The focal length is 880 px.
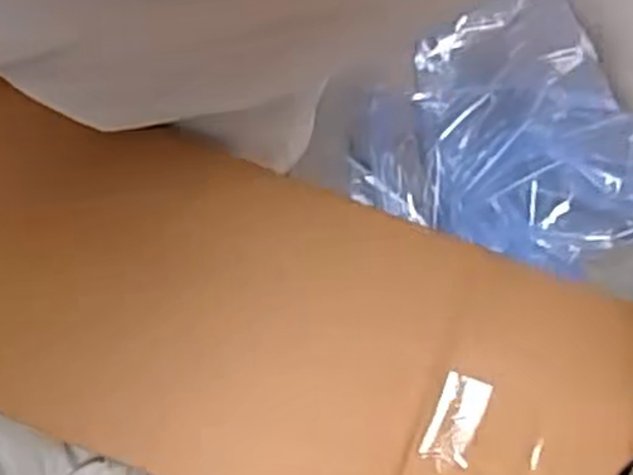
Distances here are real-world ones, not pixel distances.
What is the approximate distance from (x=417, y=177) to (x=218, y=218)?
41.71 inches

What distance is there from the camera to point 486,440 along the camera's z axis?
43.9 centimetres

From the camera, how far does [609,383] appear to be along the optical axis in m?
0.457

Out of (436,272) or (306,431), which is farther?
(436,272)

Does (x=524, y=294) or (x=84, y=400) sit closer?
(x=84, y=400)

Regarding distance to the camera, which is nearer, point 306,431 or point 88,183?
point 306,431

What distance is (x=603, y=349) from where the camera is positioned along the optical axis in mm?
462

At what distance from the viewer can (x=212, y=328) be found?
0.420 meters

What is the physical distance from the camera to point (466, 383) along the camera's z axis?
0.446m

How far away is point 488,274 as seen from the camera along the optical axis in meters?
0.468

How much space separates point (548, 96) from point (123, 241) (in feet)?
4.012

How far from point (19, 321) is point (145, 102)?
4.88 inches

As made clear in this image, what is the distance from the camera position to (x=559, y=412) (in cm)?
44.8

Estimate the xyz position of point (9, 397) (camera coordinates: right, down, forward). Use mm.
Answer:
(-148, 77, 401)

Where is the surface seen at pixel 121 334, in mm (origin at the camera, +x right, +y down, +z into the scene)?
(-97, 48, 422)

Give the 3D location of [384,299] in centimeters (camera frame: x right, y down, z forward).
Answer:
(3.2, 3.2, 44.6)

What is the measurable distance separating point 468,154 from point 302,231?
3.505 ft

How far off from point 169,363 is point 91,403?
4.2 centimetres

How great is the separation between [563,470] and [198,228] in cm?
21.2

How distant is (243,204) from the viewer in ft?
1.459

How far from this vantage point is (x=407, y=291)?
0.453m
